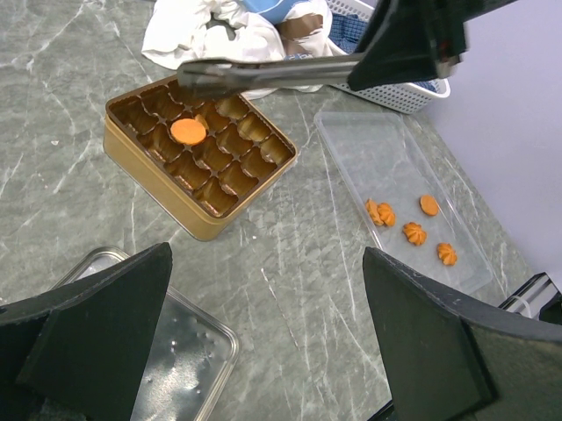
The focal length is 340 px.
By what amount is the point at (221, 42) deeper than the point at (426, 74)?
27 cm
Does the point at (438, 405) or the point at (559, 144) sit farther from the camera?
The point at (559, 144)
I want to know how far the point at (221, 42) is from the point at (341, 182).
30 cm
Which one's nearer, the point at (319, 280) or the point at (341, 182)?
The point at (319, 280)
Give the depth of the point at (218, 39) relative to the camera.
56 cm
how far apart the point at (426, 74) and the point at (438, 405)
28 cm
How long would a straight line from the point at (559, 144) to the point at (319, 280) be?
58 cm
